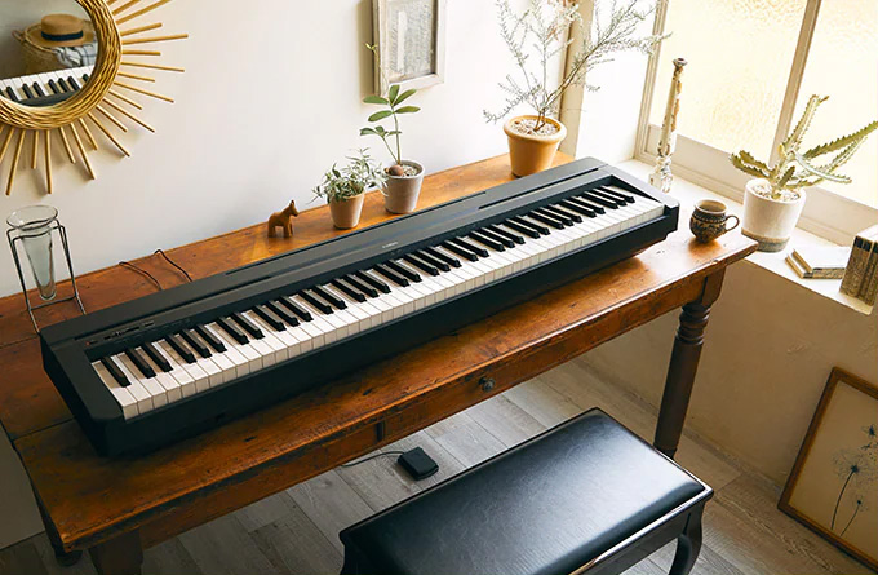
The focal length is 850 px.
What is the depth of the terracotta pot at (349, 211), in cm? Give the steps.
Endpoints: (347, 196), (347, 230)
True size ≈ 8.2 cm
Size in pixels = 230 − 196 = 34 px
Distance from the camera = focal length × true size / size in pixels = 850 × 8.2 / 34 = 205.0 cm
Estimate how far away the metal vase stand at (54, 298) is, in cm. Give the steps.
Endpoints: (13, 226), (39, 333)
True size ≈ 22.9 cm
Size in pixels = √((39 − 13)² + (333 − 226)²) = 110 px
Distance from the camera = focal length × true size / size in pixels = 850 × 22.9 / 110 = 177.0 cm
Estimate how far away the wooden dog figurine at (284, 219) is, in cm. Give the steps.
Endpoints: (293, 199), (282, 237)
True size ≈ 9.3 cm
Size in pixels = √((293 − 282)² + (237 − 199)²) = 40 px
Distance from the camera = focal length × true size / size in pixels = 850 × 9.3 / 40 = 197.6 cm
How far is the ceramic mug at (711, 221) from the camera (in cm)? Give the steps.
Endpoints: (689, 221), (740, 221)
True size ≈ 12.6 cm
Size in pixels = 740 − 689 = 51 px
Distance from the camera = focal length × true size / size in pixels = 850 × 12.6 / 51 = 210.0 cm
